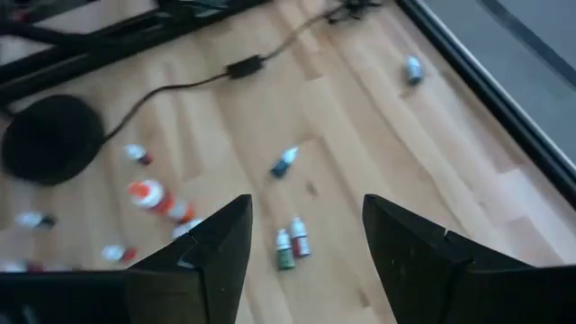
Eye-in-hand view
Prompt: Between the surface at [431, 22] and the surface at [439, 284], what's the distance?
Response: approximately 520mm

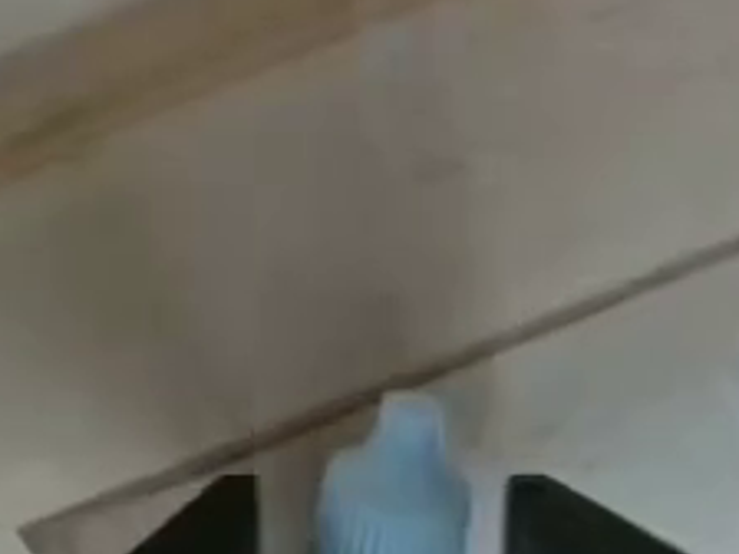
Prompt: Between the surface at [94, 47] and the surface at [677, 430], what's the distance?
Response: approximately 73mm

